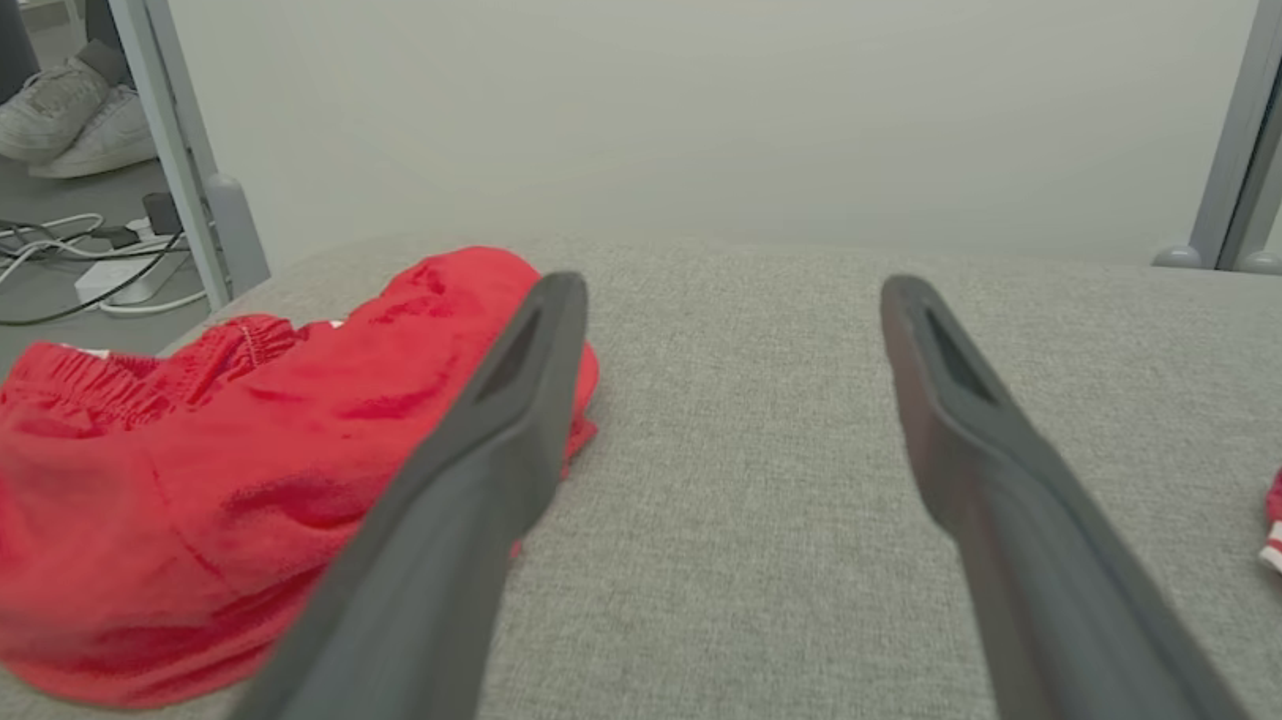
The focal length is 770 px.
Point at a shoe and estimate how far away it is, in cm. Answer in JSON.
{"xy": [38, 119], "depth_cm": 132.9}
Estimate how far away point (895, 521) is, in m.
0.240
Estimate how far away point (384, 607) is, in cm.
6.2
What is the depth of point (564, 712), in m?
0.190
